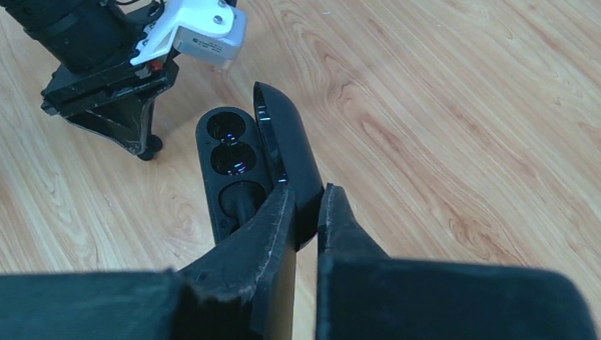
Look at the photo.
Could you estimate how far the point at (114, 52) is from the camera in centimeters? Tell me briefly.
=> Roughly 30.0 cm from the viewpoint.
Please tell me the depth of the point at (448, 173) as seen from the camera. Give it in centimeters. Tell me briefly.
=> Maybe 40.2 cm.
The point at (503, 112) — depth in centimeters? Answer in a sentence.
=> I'd estimate 42.2 cm.
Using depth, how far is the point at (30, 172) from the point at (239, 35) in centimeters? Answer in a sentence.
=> I get 26.5 cm.
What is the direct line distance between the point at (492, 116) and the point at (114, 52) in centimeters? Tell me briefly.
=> 34.6 cm or so.
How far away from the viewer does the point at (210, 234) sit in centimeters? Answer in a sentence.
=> I'd estimate 39.0 cm.
